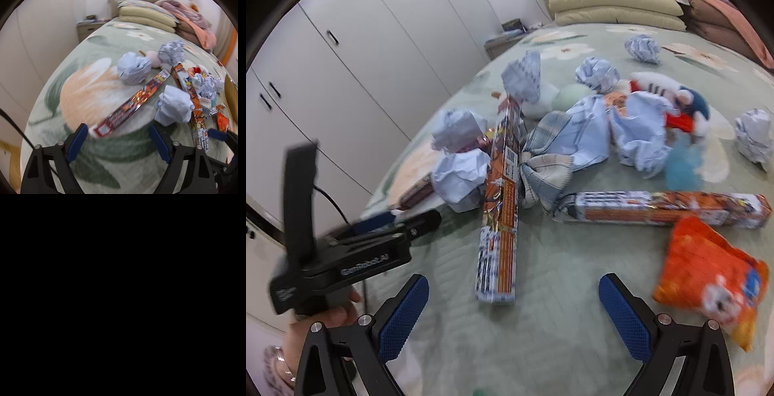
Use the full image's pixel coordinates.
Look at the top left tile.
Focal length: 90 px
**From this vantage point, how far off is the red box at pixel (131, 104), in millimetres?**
The red box at pixel (131, 104) sits about 118 mm away.

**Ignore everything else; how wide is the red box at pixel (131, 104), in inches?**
About 0.7 in.

